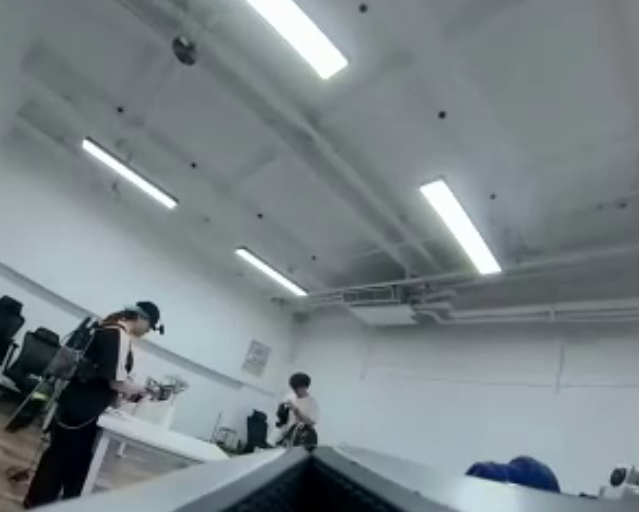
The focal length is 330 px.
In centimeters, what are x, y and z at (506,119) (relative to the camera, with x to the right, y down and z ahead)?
(159.6, -119.1, 255.7)

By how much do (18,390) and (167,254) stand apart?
2837 millimetres

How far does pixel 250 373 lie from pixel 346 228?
126.05 inches

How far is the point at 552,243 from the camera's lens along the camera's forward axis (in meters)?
3.468

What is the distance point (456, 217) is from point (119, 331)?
2.480m

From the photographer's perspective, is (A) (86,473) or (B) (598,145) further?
(B) (598,145)

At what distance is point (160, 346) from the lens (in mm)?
4566

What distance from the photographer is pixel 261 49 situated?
255.8 centimetres

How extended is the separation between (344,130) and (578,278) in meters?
3.120

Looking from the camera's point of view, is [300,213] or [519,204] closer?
[519,204]

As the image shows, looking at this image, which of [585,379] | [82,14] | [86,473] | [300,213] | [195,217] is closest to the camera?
[86,473]

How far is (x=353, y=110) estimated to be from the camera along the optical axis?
2.899 m

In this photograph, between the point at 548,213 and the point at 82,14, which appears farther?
the point at 548,213

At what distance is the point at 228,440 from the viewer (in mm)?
4753

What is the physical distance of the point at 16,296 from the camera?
3.350 meters

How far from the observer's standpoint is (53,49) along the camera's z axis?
265.0 cm

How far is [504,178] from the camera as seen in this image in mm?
3036

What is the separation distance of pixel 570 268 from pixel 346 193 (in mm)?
2733

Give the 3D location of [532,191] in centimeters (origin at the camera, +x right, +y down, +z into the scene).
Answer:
(215.6, -68.4, 303.6)

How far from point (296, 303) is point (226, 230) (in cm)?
196.2

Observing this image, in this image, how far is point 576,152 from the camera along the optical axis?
255.1 centimetres

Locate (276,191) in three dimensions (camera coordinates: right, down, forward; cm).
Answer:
(-50.9, -78.1, 393.1)

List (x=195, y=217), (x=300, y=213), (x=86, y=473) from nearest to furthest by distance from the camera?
(x=86, y=473), (x=300, y=213), (x=195, y=217)
